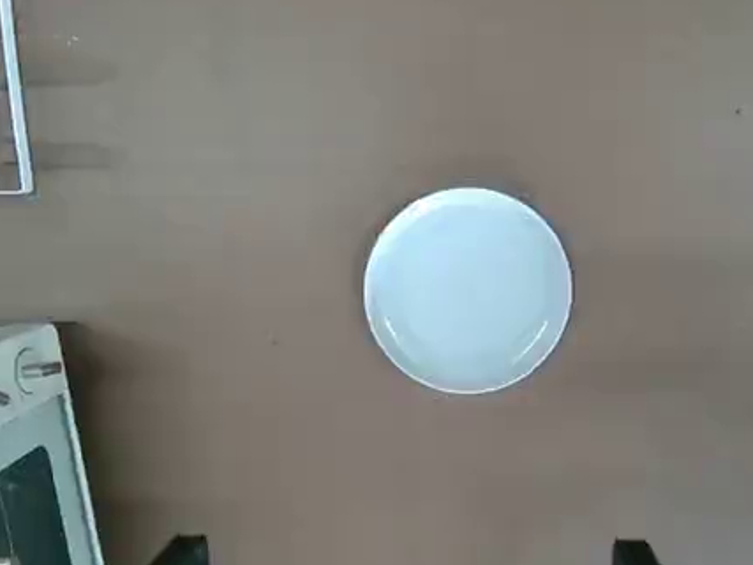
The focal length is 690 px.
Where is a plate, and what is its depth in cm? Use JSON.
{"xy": [469, 278], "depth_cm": 61.5}
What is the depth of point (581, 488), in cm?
66.6
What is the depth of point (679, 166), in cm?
60.8
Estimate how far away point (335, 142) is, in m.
0.602
